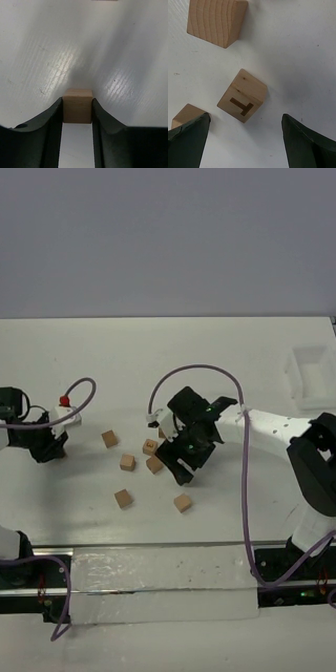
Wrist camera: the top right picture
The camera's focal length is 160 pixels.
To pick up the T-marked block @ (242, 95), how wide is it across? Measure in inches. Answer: 1.1 in wide.
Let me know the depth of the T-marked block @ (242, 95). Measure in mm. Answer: That's 128 mm.
